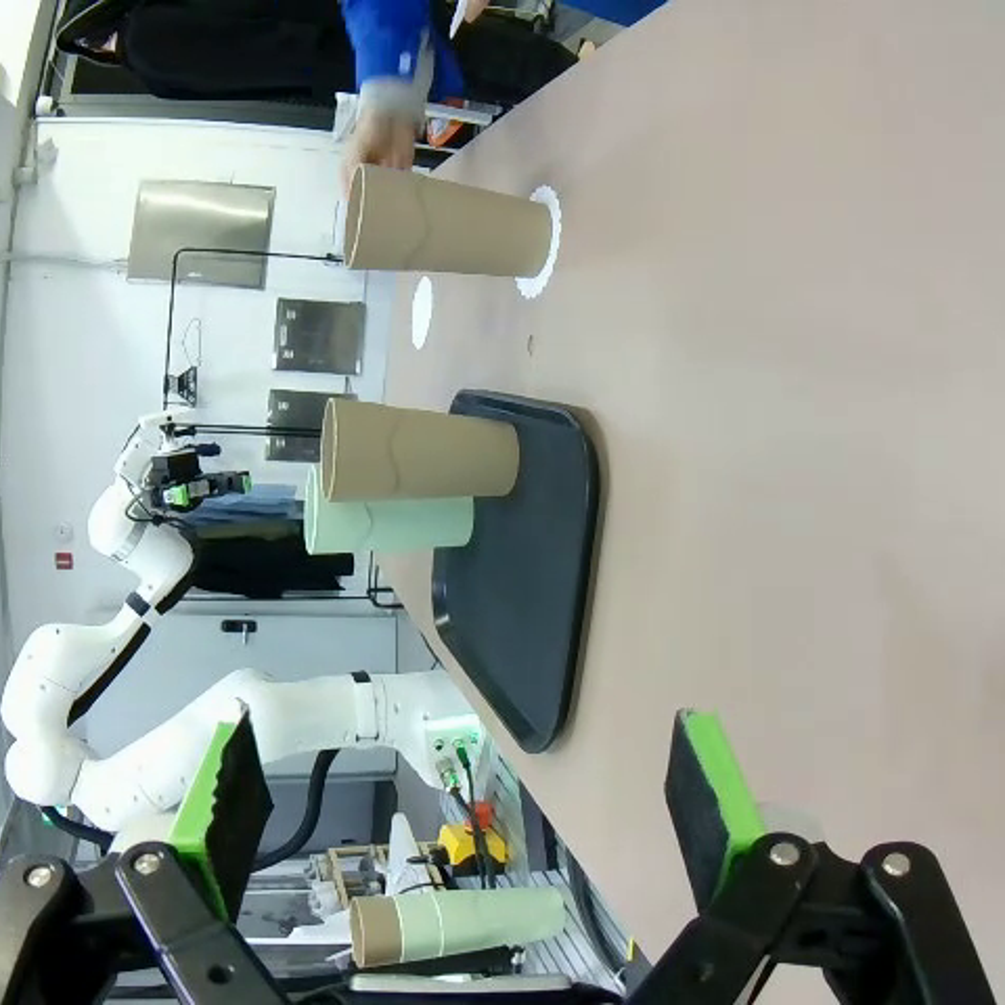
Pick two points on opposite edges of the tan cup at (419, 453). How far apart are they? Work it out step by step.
True size ≈ 6.9 cm
Edges: (419, 411), (419, 497)
Size in pixels = 497 - 411 = 86 px
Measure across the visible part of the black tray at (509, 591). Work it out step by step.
True size ≈ 26.1 cm
Edges: (496, 710), (531, 400)
Size in pixels = √((531 - 496)² + (710 - 400)²) = 312 px
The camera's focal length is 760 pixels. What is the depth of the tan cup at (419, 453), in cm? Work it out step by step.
Depth = focal length · true size / size in pixels = 760 · 6.9 / 86 = 61.0 cm
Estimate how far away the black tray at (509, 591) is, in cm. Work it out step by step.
Depth = focal length · true size / size in pixels = 760 · 26.1 / 312 = 63.6 cm
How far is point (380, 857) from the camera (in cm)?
357.7
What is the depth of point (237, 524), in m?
4.221
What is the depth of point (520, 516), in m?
0.620
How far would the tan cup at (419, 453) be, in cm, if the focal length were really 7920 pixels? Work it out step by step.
Depth = focal length · true size / size in pixels = 7920 · 6.9 / 86 = 635.4 cm
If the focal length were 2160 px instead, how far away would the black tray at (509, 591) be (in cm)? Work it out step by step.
Depth = focal length · true size / size in pixels = 2160 · 26.1 / 312 = 180.7 cm
